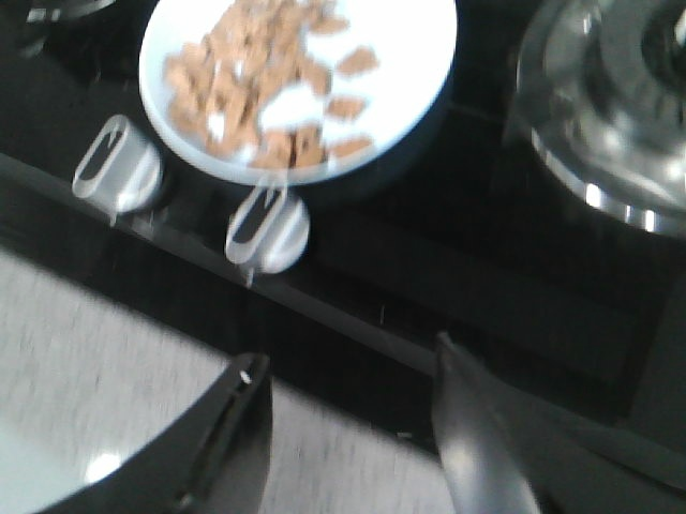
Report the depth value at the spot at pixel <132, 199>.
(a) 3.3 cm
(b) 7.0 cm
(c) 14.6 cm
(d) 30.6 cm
(d) 30.6 cm
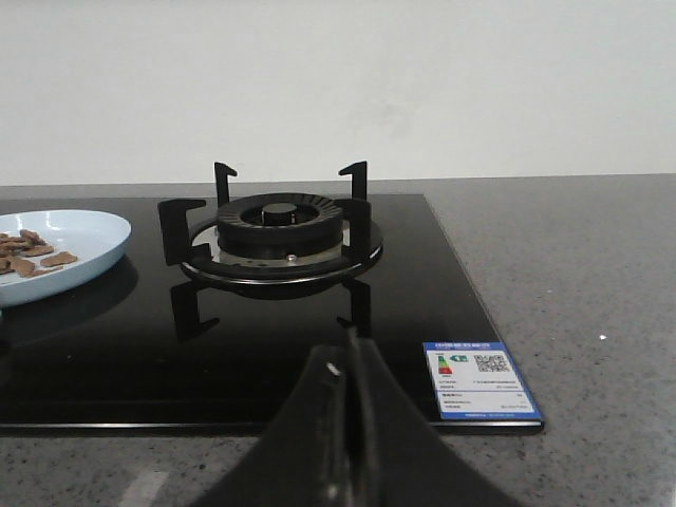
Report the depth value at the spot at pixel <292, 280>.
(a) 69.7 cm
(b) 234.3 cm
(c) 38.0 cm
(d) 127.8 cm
(c) 38.0 cm
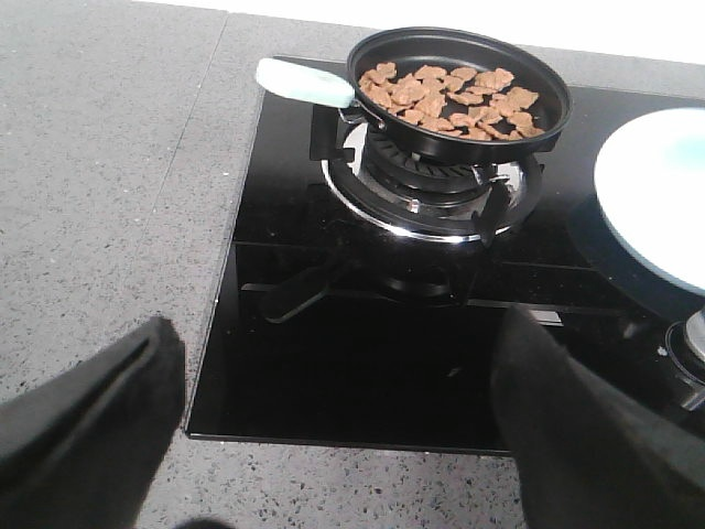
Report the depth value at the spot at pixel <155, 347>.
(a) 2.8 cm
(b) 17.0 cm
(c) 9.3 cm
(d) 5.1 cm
(c) 9.3 cm
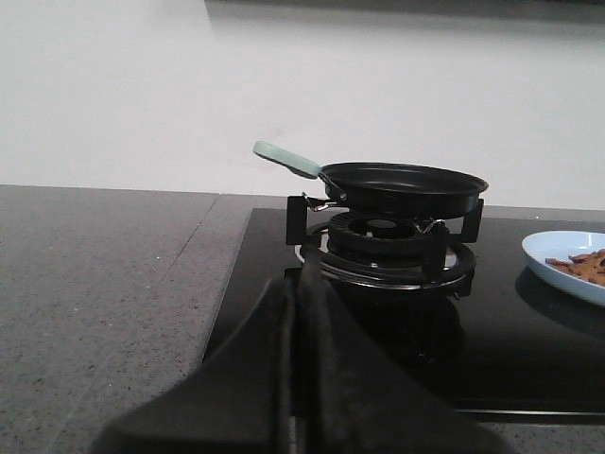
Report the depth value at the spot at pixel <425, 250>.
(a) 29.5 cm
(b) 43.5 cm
(b) 43.5 cm
